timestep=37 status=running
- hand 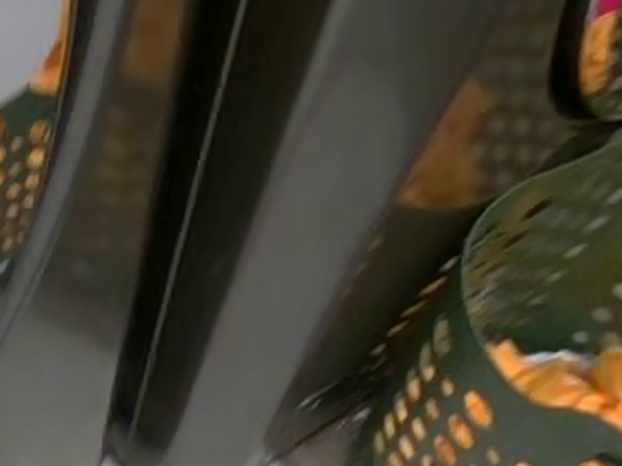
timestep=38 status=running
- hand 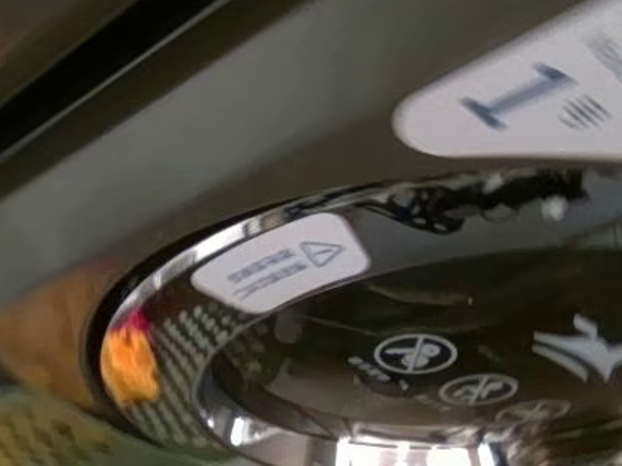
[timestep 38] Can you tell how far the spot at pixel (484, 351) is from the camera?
Approximately 0.652m
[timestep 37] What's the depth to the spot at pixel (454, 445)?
Approximately 0.490m
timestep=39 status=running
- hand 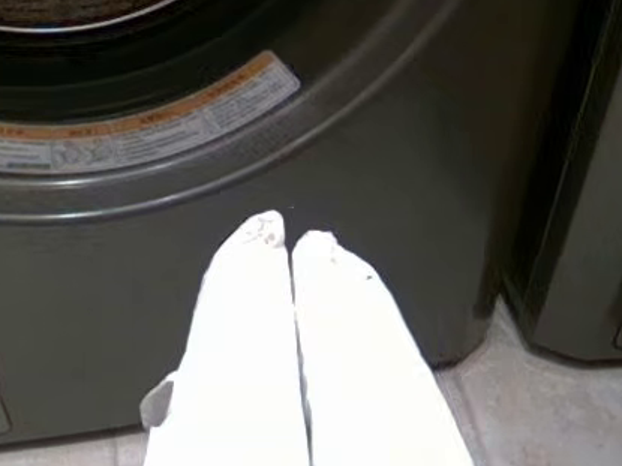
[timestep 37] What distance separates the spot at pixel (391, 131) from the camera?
Approximately 0.372m
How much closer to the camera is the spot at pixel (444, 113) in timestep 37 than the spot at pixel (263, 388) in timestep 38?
0.320m
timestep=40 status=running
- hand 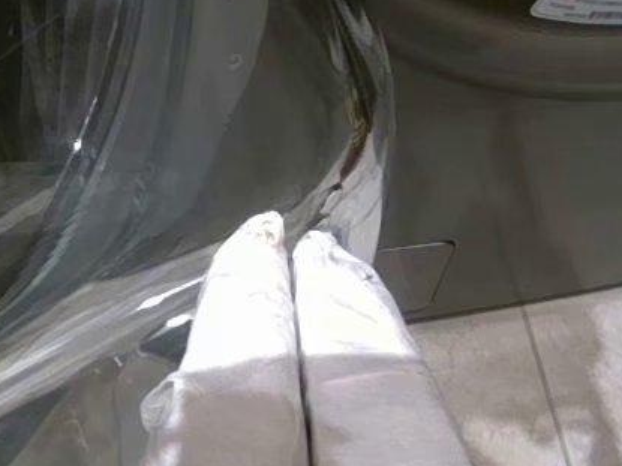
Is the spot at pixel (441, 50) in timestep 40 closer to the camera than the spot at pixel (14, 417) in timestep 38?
Yes
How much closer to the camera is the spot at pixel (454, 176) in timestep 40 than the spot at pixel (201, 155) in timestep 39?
0.103m
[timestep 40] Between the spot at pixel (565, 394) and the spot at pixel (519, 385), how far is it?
Approximately 0.036m
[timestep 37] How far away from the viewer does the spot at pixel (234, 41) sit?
Approximately 0.309m
